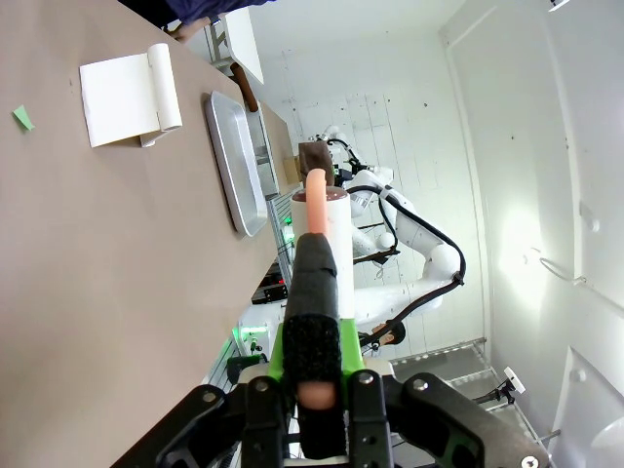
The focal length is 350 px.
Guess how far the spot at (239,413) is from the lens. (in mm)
Its depth is about 98mm.
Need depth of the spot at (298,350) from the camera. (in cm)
I'd say 11.0cm.
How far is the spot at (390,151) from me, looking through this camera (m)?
Maybe 3.907m.
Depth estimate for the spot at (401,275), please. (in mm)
Around 4130mm.
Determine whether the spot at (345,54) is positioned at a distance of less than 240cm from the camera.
Nope
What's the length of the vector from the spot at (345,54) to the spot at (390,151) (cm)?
approx 128.3cm
